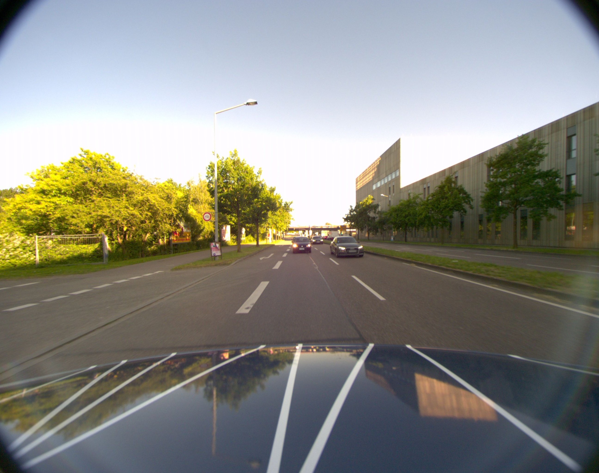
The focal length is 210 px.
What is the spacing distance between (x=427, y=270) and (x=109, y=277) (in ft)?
44.9

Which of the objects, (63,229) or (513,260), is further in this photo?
(63,229)

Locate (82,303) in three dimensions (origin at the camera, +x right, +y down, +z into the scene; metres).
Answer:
(-5.81, 1.73, 5.60)

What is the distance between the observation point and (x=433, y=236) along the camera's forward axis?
139ft

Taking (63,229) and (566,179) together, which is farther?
(566,179)

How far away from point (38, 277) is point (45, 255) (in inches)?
218

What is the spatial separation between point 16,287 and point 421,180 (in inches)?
2173

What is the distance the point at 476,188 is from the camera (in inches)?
1265

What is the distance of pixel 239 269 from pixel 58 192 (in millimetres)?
15677

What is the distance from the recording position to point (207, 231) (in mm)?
27806

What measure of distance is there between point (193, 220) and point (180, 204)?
13.2 ft

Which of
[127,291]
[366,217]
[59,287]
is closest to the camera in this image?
[127,291]

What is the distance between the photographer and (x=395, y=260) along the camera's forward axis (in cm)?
1154

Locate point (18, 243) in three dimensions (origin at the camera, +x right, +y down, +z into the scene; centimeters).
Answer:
(-1655, 28, 1232)

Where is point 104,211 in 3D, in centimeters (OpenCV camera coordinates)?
(-1342, -188, 1435)

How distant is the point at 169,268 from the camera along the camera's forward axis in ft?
38.4

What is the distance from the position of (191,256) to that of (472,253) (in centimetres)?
2260

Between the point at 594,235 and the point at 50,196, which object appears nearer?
the point at 50,196

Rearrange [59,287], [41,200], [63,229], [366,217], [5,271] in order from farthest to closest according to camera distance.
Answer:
[366,217] > [63,229] > [41,200] > [5,271] > [59,287]

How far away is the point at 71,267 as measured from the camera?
1265 centimetres

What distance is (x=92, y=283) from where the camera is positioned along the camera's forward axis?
8.15 meters

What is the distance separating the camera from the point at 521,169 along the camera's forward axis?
2042cm

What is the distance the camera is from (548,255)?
51.8 feet
